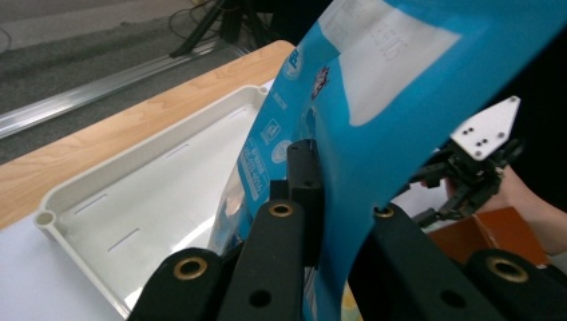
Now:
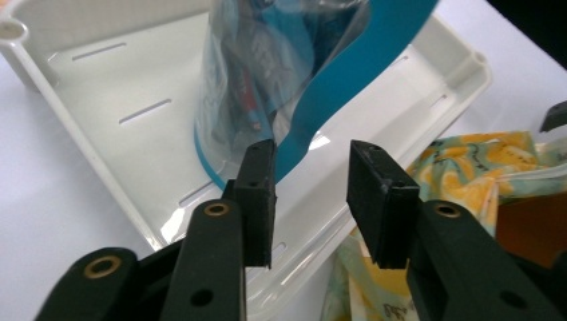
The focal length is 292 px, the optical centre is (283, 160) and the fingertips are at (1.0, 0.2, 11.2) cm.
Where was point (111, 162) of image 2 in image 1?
[105, 278]
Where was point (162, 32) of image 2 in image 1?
[130, 180]
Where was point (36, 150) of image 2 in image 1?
[59, 279]
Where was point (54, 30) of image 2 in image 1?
[64, 201]
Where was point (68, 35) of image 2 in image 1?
[71, 200]
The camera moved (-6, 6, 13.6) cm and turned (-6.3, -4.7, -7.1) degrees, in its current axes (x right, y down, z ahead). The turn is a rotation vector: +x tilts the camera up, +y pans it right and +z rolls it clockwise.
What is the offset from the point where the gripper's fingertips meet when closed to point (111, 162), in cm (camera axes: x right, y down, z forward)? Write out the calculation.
In image 1: (105, 278)
Lens distortion: small
Corrected for the turn = (105, 278) rotated by (6.3, 4.7, 7.1) degrees = (131, 218)
Parallax in y = 218 - 162 = 56 px
Pixels from centre = 218 - 160 = 58 px
Depth = (focal length * move down - pixels from centre * move ahead) / parallax = (292 * 6 - 58 * 13.6) / 56 = (1752 - 788.8) / 56 = 963.2 / 56 = 17.2 cm
Right of the camera = (x - centre x) * depth / focal length = (111 - 283) * 17.2 / 292 = -10.1 cm
Down from the camera = (y - centre y) * depth / focal length = (162 - 160) * 17.2 / 292 = 0.1 cm
From the fingertips = (right, down, depth) - fingertips = (-10.1, 0.1, 17.2) - (1.0, 0.2, 11.2) = (-11.1, -0.1, 6.0) cm
Between the fingers? no
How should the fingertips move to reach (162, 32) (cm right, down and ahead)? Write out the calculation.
In image 1: (130, 180)
Lens distortion: small
Corrected for the turn = (130, 180) rotated by (6.3, 4.7, 7.1) degrees = (160, 131)
Parallax in y = 131 - 32 = 99 px
Pixels from centre = 131 - 160 = -29 px
Depth = (focal length * move down - pixels from centre * move ahead) / parallax = (292 * 6 - (-29) * 13.6) / 99 = (1752 - (-394.4)) / 99 = 2146.4 / 99 = 21.7 cm
Right of the camera = (x - centre x) * depth / focal length = (162 - 283) * 21.7 / 292 = -9.0 cm
Down from the camera = (y - centre y) * depth / focal length = (32 - 160) * 21.7 / 292 = -9.5 cm
From the fingertips = (right, down, depth) - fingertips = (-9.0, -9.5, 21.7) - (1.0, 0.2, 11.2) = (-10.0, -9.7, 10.5) cm
Between the fingers? no
